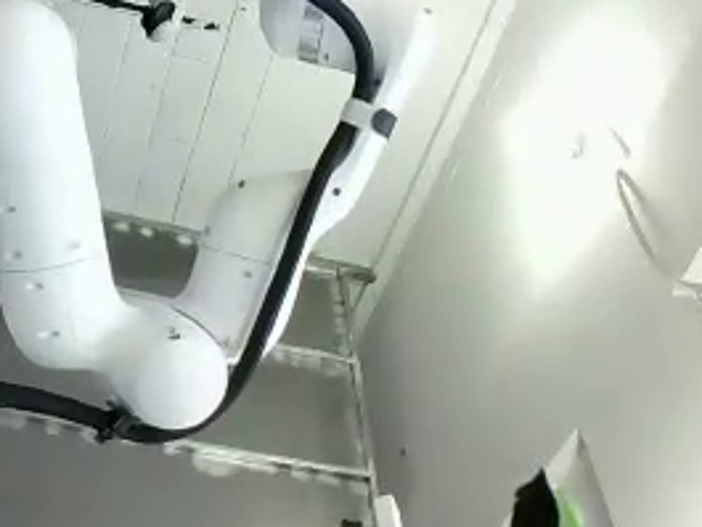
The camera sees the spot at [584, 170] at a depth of 9.7 feet.
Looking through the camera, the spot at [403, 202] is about 14.0 feet away.
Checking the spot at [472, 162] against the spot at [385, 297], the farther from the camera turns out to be the spot at [385, 297].
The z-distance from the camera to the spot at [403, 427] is 12.8 feet.
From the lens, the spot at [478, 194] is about 12.2 feet away.
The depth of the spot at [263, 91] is 12.5 feet.
